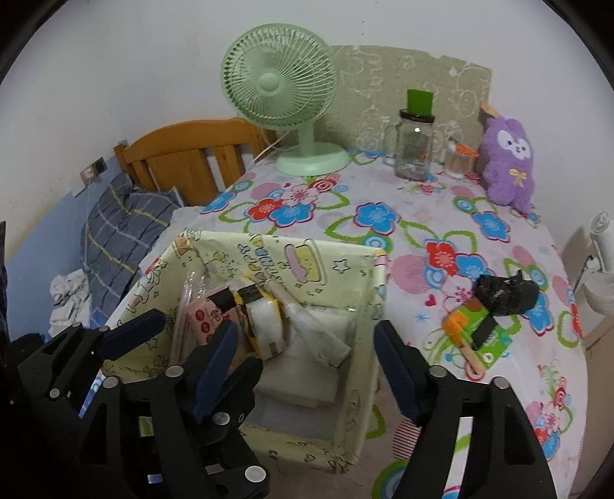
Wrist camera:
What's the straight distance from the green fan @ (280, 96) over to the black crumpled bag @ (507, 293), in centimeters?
43.5 centimeters

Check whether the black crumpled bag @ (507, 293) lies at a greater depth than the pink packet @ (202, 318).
yep

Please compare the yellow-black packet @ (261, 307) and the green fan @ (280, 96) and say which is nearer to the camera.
the yellow-black packet

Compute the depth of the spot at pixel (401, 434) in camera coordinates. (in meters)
0.154 meters

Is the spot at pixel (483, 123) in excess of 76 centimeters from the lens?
nope

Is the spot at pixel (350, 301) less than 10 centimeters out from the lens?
nope

